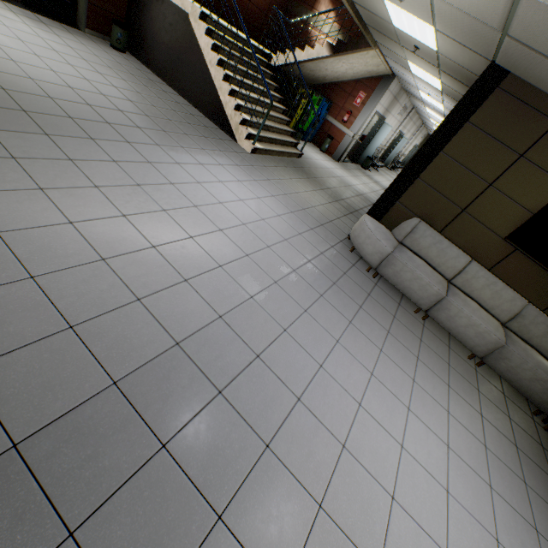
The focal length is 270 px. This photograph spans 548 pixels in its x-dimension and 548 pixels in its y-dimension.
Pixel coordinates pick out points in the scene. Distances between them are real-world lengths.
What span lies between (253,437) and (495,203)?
16.3ft

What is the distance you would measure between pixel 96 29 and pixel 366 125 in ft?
29.7

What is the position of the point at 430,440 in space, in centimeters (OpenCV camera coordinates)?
(158, 168, 277)

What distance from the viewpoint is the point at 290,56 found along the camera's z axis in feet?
27.5

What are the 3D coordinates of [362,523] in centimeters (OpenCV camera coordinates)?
(61, 172, 189)

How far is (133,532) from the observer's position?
1.34m

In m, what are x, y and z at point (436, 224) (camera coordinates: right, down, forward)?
(2.89, -0.88, 4.88)

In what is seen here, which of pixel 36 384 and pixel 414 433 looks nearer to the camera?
pixel 36 384

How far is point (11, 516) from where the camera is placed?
3.93 ft

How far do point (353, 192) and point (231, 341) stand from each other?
7773 mm

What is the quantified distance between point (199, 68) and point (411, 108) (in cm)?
1213

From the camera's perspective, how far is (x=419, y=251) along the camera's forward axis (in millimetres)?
4895

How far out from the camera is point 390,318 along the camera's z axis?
4.13 meters

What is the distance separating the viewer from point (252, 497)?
1.68 meters

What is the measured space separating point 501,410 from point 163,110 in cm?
776

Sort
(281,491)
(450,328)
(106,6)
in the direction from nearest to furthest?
(281,491) < (450,328) < (106,6)

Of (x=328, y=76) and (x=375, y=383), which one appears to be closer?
(x=375, y=383)

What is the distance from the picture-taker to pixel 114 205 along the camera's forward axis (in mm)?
2906

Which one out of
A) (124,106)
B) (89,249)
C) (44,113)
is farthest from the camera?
(124,106)

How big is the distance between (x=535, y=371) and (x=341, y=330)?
3186 mm

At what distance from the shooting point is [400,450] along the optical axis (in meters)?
2.49

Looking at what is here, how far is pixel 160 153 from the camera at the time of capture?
4227 millimetres

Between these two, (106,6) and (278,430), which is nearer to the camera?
(278,430)
